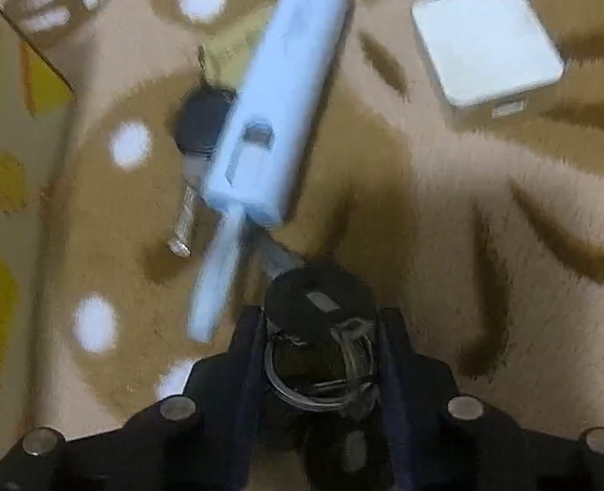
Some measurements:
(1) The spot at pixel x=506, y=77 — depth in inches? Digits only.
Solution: 5.4
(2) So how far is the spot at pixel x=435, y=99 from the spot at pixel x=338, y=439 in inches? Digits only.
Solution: 4.9
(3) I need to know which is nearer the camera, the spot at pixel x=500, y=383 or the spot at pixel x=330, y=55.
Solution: spot at pixel x=500, y=383
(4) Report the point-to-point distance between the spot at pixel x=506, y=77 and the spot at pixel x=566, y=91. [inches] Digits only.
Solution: 1.4
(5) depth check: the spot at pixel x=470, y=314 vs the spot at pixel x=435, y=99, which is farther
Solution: spot at pixel x=435, y=99
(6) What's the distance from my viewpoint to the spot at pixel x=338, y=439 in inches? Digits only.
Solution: 5.3
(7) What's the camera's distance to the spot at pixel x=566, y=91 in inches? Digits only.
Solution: 5.9
